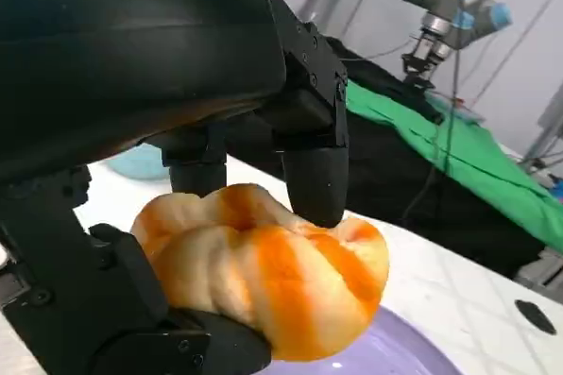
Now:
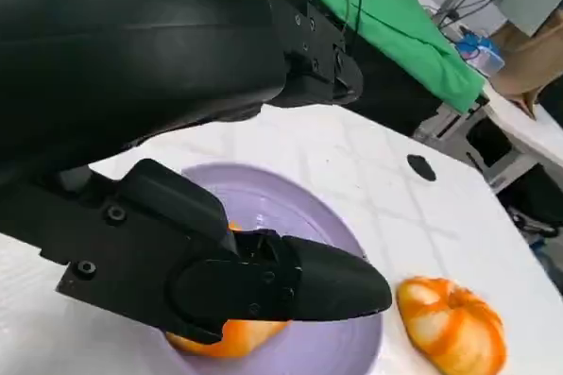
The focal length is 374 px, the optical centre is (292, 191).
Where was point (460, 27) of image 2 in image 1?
[549, 175]
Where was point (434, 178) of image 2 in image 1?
[553, 332]
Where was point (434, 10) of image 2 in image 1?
[518, 159]
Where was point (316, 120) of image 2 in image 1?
[412, 255]
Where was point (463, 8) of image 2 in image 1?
[549, 157]
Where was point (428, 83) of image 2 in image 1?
[527, 225]
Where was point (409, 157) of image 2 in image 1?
[518, 303]
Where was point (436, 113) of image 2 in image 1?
[539, 258]
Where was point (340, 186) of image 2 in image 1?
[444, 328]
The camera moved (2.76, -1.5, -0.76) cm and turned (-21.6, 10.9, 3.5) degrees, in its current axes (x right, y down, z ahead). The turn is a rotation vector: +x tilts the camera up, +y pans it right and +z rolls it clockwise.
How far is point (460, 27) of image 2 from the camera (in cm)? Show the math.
In image 1: (549, 175)
Lens distortion: small
Corrected for the turn = (549, 175) rotated by (21.6, -10.9, -3.5) degrees = (468, 20)
Parallax in x = 468 - 460 = 8 px, too small to triangulate
Depth ~ 144.8 cm
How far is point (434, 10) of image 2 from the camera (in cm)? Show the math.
In image 1: (518, 159)
Lens distortion: small
Corrected for the turn = (518, 159) rotated by (21.6, -10.9, -3.5) degrees = (442, 2)
Parallax in x = 442 - 434 = 8 px, too small to triangulate
Depth ~ 145.1 cm
